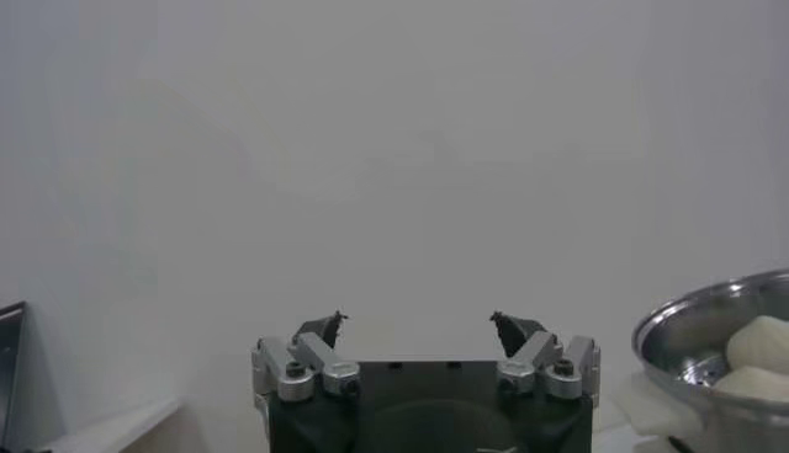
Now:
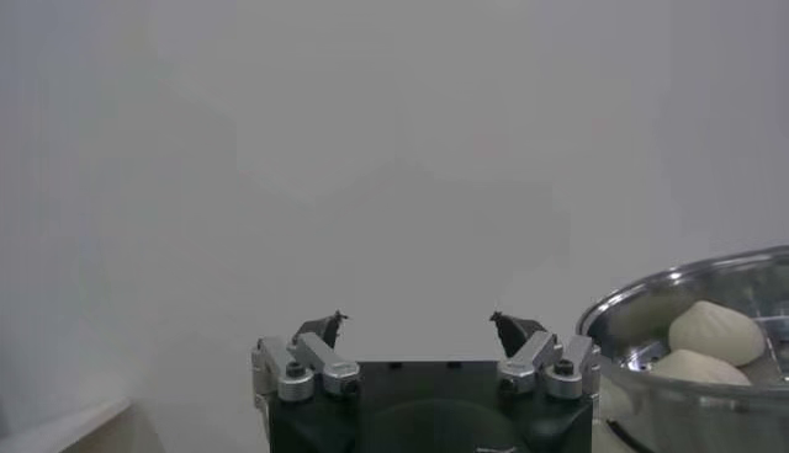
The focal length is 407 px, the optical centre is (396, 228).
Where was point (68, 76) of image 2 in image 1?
[126, 92]
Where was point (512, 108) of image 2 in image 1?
[555, 117]
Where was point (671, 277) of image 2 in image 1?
[731, 289]
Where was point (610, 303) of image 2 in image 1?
[665, 314]
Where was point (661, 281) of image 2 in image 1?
[720, 293]
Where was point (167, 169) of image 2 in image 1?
[216, 179]
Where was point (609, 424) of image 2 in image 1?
[671, 440]
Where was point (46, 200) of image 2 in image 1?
[105, 209]
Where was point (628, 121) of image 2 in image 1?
[675, 128]
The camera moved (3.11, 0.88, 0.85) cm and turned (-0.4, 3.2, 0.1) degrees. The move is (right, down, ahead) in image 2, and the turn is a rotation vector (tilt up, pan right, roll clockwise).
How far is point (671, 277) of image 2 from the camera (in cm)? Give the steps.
Match in image 1: (731, 289)
Lens distortion: small
With the camera's turn undone = (731, 289) rotated by (0.4, -3.2, -0.1) degrees = (694, 283)
Parallax in x = 694 - 671 = 23 px
Pixels from centre = 694 - 396 = 298 px
Depth = (focal length × move right - pixels from centre × move ahead) / parallax = (407 × 3.11 - 298 × 0.85) / 23 = (1265.77 - 253.3) / 23 = 1012.47 / 23 = 44.0 cm
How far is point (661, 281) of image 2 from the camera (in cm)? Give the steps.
Match in image 1: (720, 293)
Lens distortion: small
With the camera's turn undone = (720, 293) rotated by (0.4, -3.2, -0.1) degrees = (684, 287)
Parallax in x = 684 - 661 = 23 px
Pixels from centre = 684 - 396 = 288 px
Depth = (focal length × move right - pixels from centre × move ahead) / parallax = (407 × 3.11 - 288 × 0.85) / 23 = (1265.77 - 244.8) / 23 = 1020.97 / 23 = 44.4 cm
